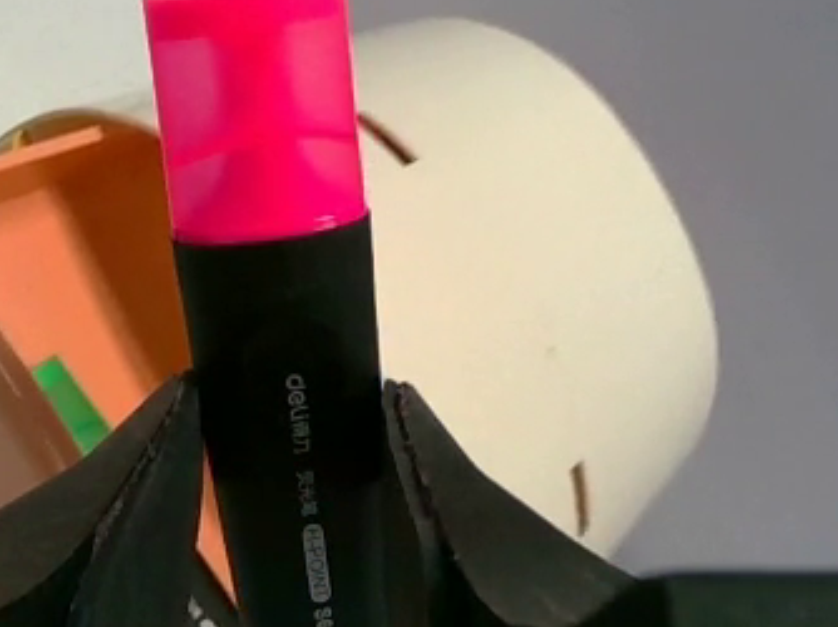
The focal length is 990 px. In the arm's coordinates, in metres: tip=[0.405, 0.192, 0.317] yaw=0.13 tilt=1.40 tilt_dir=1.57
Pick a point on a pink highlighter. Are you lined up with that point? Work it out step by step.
Pink highlighter: pixel (279, 405)
Going straight down, the gripper lands at: (292, 405)
Gap right in the picture ≈ -0.008 m
Gap up in the picture ≈ -0.005 m
Picture right, in the arm's axes = (cos(yaw), sin(yaw)) = (cos(0.13), sin(0.13)) = (0.992, 0.130)
Picture up, in the arm's axes = (-sin(yaw), cos(yaw)) = (-0.130, 0.992)
Move = gap right * picture right + gap up * picture up = -0.008 * (0.992, 0.130) + (-0.005) * (-0.130, 0.992) = (-0.007, -0.006) m
Goal = tip + move = (0.405, 0.192) + (-0.007, -0.006) = (0.398, 0.186) m
Length of the move = sqrt((-0.007)^2 + (-0.006)^2) = 0.009 m
Lined up (within 0.02 m)? 0.009 < 0.02, so yes
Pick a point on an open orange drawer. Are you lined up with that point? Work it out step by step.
Open orange drawer: pixel (8, 252)
Going straight down, the gripper lands at: (292, 405)
Gap right in the picture ≈ -0.013 m
Gap up in the picture ≈ 0.074 m
Picture right, in the arm's axes = (cos(yaw), sin(yaw)) = (cos(0.13), sin(0.13)) = (0.992, 0.130)
Picture up, in the arm's axes = (-sin(yaw), cos(yaw)) = (-0.130, 0.992)
Move = gap right * picture right + gap up * picture up = -0.013 * (0.992, 0.130) + 0.074 * (-0.130, 0.992) = (-0.023, 0.072) m
Goal = tip + move = (0.405, 0.192) + (-0.023, 0.072) = (0.382, 0.264) m
Length of the move = sqrt((-0.023)^2 + 0.072^2) = 0.076 m
Lined up (within 0.02 m)? 0.076 >= 0.02, so no
